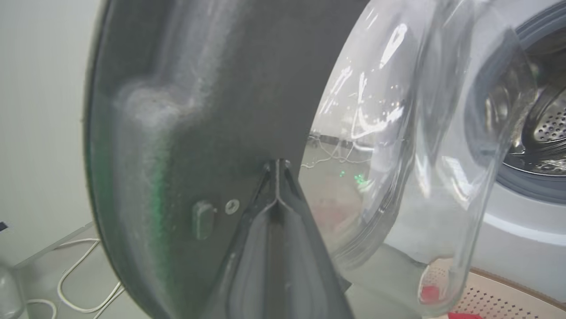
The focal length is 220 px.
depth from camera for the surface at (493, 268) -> 457 mm
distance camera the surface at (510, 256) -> 426 mm
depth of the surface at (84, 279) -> 659 mm
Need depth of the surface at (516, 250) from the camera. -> 415 mm
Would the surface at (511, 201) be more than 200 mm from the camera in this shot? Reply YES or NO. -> YES
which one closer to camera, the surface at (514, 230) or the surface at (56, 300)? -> the surface at (514, 230)
